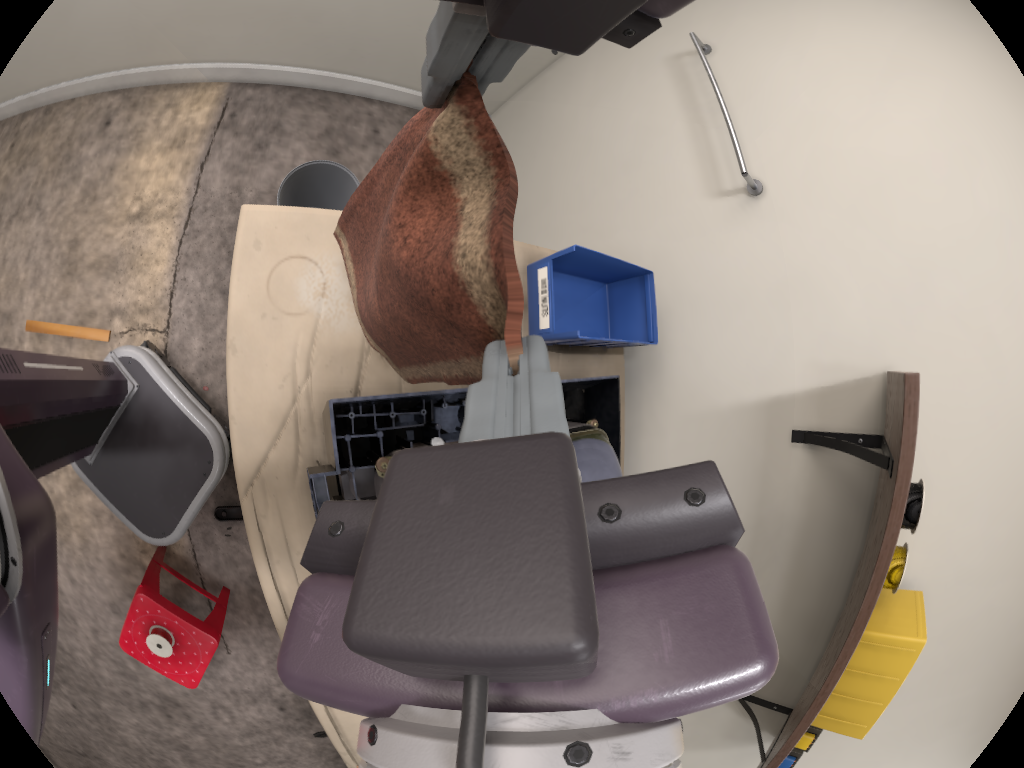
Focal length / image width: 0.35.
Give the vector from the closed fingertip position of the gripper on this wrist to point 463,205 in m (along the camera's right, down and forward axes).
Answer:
(-0.027, -0.078, 0.000)

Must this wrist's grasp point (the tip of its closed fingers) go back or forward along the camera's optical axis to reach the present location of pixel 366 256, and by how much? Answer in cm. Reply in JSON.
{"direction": "forward", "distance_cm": 14.2}

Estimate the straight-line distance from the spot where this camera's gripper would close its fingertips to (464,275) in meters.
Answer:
0.05

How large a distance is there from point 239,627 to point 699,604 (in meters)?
1.48

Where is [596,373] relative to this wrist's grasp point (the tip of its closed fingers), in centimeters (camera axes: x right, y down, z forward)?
(17.4, -1.4, 58.5)

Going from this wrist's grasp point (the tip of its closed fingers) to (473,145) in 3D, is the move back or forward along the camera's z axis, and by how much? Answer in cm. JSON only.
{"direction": "back", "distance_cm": 1.8}

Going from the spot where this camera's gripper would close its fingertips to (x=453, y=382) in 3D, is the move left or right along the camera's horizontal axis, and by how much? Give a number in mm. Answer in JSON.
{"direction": "left", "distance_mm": 45}

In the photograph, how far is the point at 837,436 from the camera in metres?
0.45

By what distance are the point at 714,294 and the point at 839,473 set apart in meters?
0.43

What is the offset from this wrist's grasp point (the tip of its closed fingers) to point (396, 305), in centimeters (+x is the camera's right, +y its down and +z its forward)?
(-7.8, -4.2, 6.2)

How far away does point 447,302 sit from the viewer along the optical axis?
0.17m

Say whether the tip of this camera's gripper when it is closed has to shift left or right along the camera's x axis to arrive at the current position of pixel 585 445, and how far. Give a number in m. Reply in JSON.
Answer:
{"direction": "right", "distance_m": 0.108}

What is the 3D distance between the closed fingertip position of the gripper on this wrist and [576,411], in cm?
55.9

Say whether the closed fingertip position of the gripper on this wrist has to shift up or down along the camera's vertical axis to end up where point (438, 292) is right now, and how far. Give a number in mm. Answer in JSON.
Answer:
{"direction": "up", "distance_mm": 36}

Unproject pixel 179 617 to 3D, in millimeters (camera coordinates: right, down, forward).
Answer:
(-864, 607, 501)

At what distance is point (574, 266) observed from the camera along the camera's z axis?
63.6 cm

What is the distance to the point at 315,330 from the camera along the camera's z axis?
0.42 meters

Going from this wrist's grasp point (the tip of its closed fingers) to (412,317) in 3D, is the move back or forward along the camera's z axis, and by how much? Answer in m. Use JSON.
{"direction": "forward", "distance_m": 0.052}

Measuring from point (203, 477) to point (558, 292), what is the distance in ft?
3.06

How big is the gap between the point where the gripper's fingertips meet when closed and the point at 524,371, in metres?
0.03
